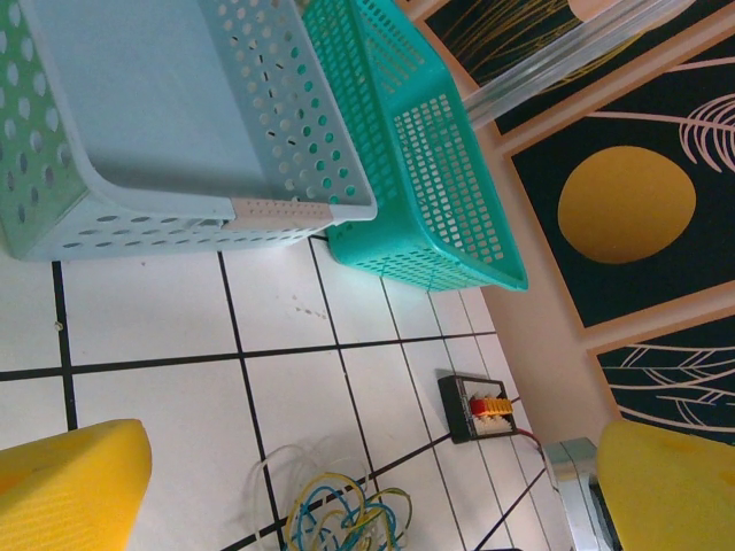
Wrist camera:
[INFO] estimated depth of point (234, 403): 266 millimetres
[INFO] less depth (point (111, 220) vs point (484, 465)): Point (111, 220)
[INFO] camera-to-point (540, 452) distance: 641 millimetres
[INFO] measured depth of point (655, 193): 651 millimetres
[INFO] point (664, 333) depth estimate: 632 millimetres
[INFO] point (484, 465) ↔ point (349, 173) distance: 349 millimetres
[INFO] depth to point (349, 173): 331 millimetres
